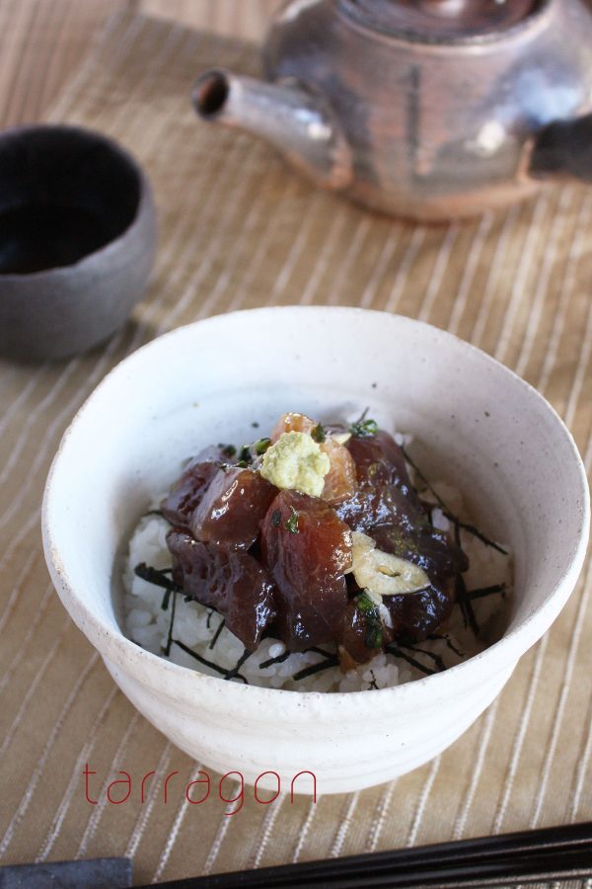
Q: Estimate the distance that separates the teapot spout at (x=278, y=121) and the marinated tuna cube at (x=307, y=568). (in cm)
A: 19.5 centimeters.
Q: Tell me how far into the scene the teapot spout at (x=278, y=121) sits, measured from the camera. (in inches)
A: 17.5 inches.
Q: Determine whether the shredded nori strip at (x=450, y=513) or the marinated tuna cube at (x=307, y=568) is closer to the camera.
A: The marinated tuna cube.
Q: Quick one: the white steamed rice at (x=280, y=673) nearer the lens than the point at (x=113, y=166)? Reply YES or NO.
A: YES.
